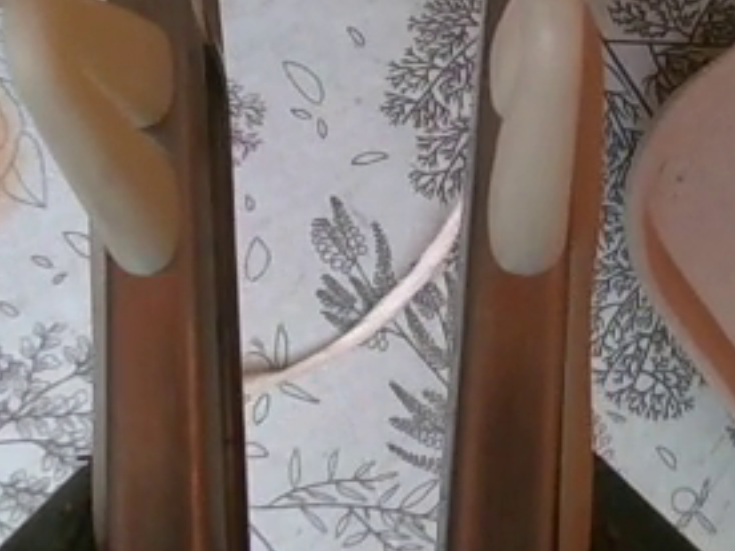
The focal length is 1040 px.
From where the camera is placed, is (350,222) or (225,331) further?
(350,222)

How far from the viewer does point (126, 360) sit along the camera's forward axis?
0.269 ft

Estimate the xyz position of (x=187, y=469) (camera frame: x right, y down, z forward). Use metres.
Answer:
(-0.014, 0.015, 0.081)

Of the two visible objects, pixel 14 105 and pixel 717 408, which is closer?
pixel 14 105

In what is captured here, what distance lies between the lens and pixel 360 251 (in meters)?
0.219

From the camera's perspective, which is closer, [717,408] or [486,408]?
[486,408]

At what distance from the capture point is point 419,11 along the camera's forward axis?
20.9 cm

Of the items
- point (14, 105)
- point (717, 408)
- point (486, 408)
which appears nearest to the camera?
point (486, 408)

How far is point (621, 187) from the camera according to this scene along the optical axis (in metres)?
0.219

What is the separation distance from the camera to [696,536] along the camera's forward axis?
237mm

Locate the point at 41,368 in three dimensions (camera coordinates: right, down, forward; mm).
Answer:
(-69, 20, 221)

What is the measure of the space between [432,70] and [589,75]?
13.4 centimetres

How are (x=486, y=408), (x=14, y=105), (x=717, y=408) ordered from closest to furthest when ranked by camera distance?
(x=486, y=408) → (x=14, y=105) → (x=717, y=408)

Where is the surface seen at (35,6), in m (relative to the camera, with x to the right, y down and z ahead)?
(-0.024, -0.019, 0.072)

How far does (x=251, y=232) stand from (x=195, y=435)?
0.138 m

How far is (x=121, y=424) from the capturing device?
82 mm

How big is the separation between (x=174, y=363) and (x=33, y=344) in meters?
0.149

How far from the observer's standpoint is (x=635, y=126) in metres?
0.217

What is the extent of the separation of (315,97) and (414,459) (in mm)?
81

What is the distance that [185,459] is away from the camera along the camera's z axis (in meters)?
0.081

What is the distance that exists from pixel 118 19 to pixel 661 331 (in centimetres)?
17.3

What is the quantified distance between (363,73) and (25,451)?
108 millimetres

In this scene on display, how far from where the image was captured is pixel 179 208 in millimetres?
83
